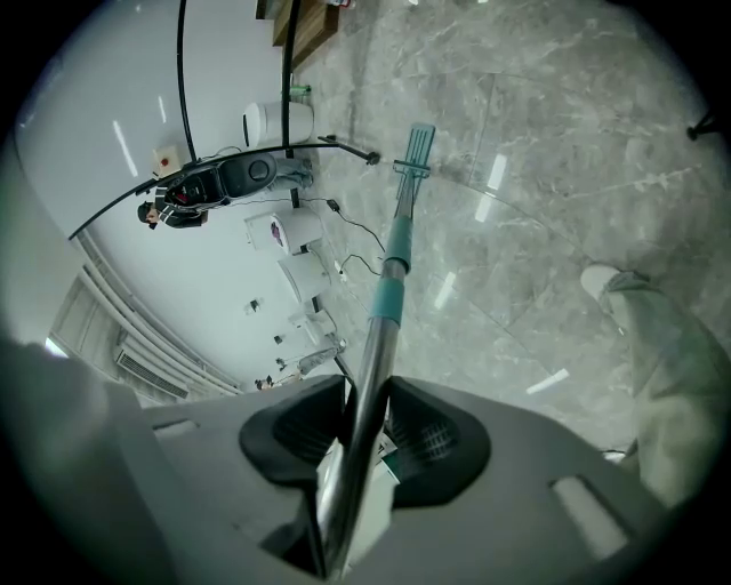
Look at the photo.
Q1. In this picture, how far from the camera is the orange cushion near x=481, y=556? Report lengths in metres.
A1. Not in frame.

